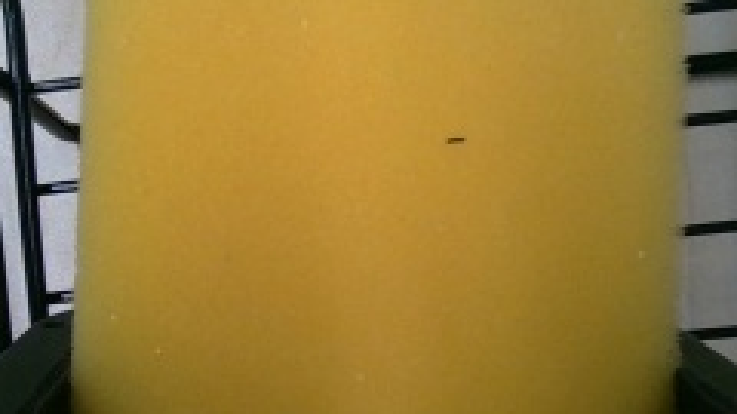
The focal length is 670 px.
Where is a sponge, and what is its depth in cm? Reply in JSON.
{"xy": [376, 308], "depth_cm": 6.3}
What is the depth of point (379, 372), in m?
0.063
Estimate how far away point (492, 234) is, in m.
0.063
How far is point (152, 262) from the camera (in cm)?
6.6
